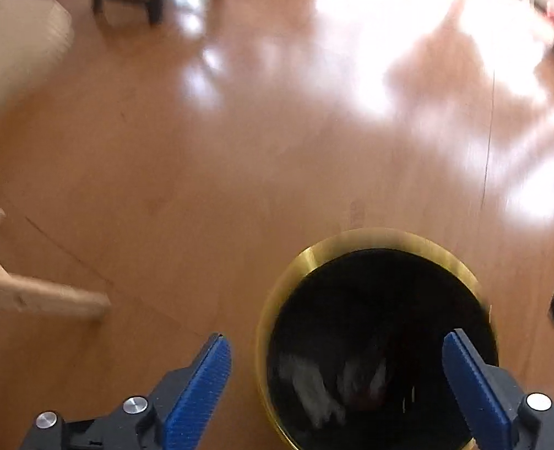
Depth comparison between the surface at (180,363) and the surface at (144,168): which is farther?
Out of the surface at (180,363) and the surface at (144,168), the one further from the camera is the surface at (144,168).

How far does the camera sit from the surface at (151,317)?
From the lens, the surface at (151,317) is about 51.8 centimeters away.

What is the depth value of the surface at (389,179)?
The surface at (389,179) lies at roughly 69.3 centimeters from the camera.

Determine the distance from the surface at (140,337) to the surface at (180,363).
The 3D distance between the surface at (140,337) and the surface at (180,363) comes to 8.1 centimeters.

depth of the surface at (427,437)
The surface at (427,437) is at a depth of 30.7 centimeters.

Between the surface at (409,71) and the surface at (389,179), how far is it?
The surface at (389,179) and the surface at (409,71) are 46.8 centimeters apart.

